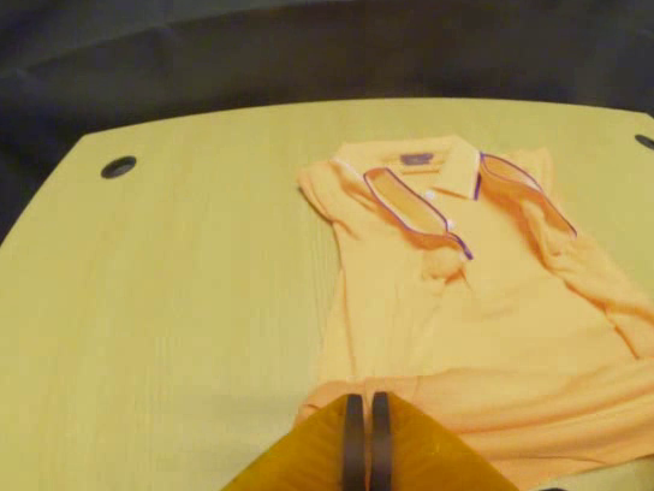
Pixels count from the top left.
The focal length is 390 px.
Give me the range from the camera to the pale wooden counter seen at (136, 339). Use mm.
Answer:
approximately 285 mm
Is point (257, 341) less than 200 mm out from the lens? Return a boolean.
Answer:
false
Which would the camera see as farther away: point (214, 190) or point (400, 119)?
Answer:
point (400, 119)
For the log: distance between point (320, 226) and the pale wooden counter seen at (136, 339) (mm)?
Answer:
approximately 207 mm
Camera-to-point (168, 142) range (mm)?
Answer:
approximately 551 mm
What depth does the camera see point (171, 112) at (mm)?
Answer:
approximately 628 mm
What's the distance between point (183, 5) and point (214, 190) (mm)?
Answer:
approximately 385 mm
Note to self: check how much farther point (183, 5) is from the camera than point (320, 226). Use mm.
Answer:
approximately 108 mm
